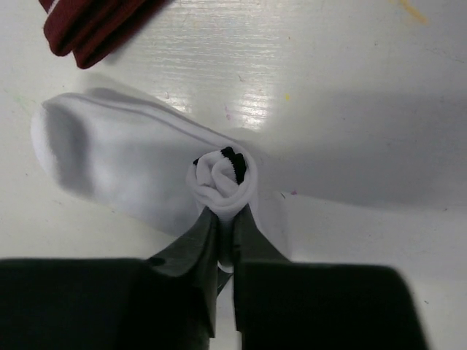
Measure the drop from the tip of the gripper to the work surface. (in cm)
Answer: ~2.2 cm
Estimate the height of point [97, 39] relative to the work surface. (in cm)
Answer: ~1.6 cm
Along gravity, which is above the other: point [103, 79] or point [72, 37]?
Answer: Point [72, 37]
